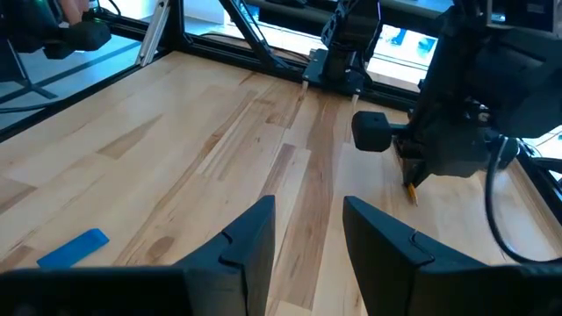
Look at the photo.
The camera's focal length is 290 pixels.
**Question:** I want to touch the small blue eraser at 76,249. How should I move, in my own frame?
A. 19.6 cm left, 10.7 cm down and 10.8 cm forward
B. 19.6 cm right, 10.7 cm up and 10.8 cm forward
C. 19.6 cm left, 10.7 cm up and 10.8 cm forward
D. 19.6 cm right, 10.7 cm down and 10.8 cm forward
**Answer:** A

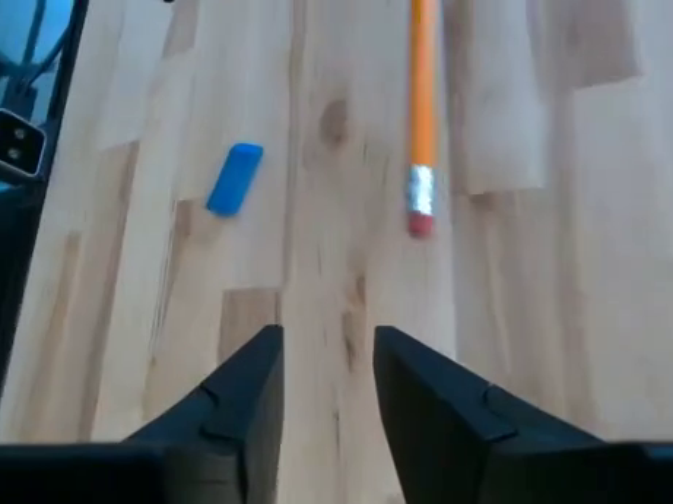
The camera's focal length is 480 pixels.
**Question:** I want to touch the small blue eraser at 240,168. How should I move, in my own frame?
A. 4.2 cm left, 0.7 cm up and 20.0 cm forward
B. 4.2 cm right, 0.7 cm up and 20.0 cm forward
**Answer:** A

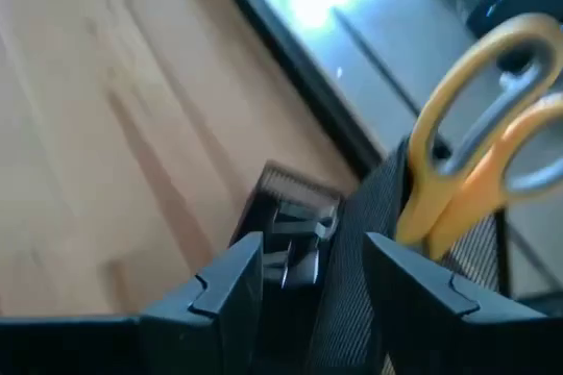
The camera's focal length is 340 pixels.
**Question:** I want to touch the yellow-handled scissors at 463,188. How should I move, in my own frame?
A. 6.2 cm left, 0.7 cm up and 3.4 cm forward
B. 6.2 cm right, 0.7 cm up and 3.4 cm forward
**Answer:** B

